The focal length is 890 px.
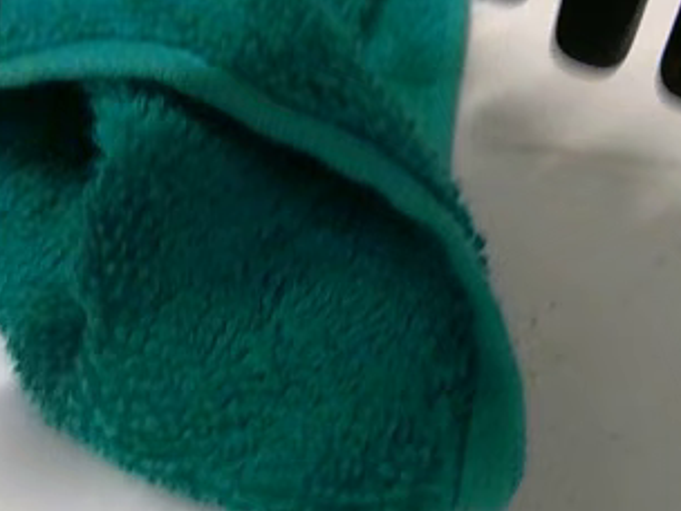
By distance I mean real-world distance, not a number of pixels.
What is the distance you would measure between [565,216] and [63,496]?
108 millimetres

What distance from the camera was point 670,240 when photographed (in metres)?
0.17

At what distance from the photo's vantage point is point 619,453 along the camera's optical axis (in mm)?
136

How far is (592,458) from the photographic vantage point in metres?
0.14

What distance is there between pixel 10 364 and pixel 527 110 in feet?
0.42

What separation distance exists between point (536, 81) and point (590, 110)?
16mm

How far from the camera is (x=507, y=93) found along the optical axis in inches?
8.25

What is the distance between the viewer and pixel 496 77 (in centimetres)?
21.4

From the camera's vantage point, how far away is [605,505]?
5.10 inches

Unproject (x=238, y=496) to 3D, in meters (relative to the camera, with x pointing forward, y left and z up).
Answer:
(0.120, 0.014, -0.032)

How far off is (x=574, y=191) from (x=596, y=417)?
59 mm

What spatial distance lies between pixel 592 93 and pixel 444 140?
0.05 metres

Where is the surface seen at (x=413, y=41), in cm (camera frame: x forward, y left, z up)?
(21.3, -1.8, 5.2)

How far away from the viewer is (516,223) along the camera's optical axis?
175mm

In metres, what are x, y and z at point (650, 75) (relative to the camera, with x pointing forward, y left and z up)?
(0.222, -0.079, 0.046)

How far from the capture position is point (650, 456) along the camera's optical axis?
0.447 ft

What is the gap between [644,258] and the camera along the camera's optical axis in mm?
170
